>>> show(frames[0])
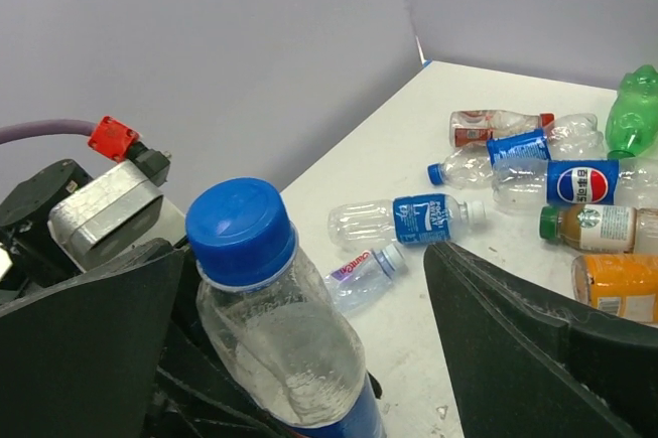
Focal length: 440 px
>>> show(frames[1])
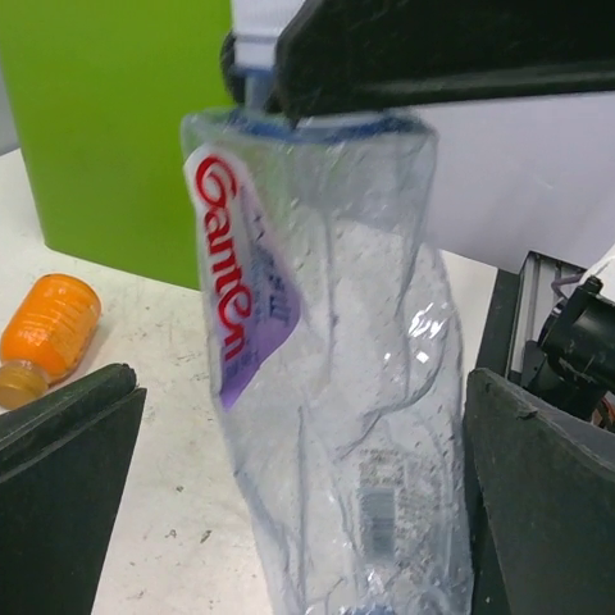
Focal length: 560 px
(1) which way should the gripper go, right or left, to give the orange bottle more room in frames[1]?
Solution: right
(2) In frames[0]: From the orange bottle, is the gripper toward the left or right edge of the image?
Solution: left
